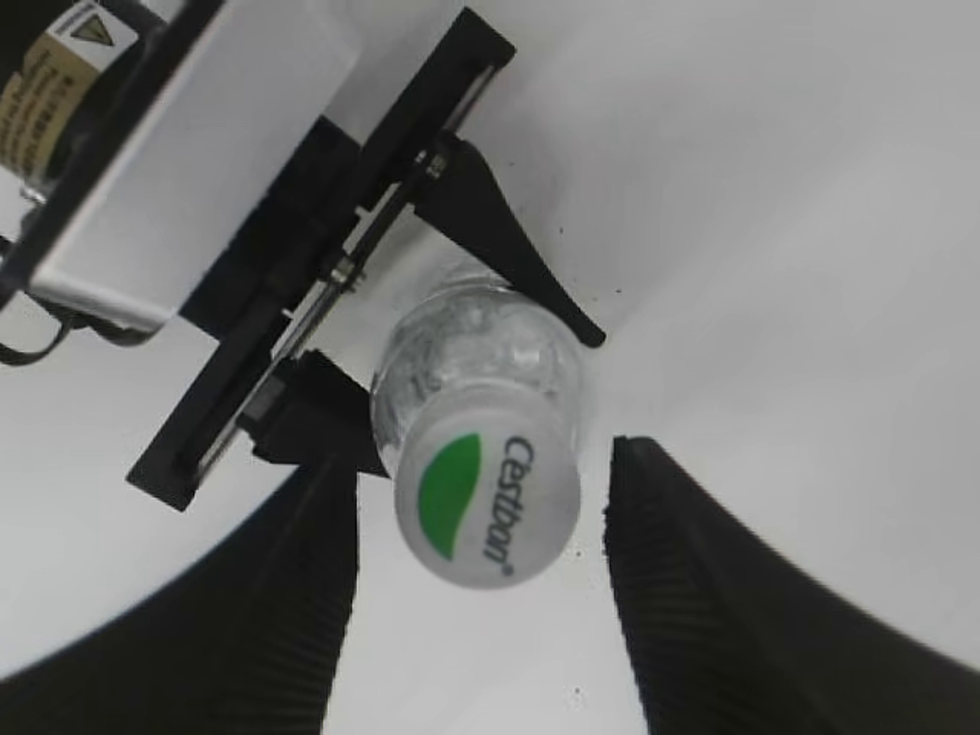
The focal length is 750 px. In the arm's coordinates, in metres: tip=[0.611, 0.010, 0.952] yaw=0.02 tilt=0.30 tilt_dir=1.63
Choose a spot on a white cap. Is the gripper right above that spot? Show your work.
White cap: at (487, 484)
Spot straight below the gripper: (486, 497)
Offset right in the image ≈ 0.000 m
Offset up in the image ≈ 0.003 m
Image right, in the arm's axes = (cos(yaw), sin(yaw)) = (cos(0.02), sin(0.02)) = (1.000, 0.020)
Image up, in the arm's axes = (-sin(yaw), cos(yaw)) = (-0.020, 1.000)
Move = offset right * image right + offset up * image up = 0.000 * (1.000, 0.020) + 0.003 * (-0.020, 1.000) = (0.000, 0.003) m
New position = tip + move = (0.611, 0.010) + (0.000, 0.003) = (0.611, 0.013) m
Length of the move = sqrt(0.000^2 + 0.003^2) = 0.003 m
Lined up (within 0.02 m)? 0.003 < 0.02, so yes
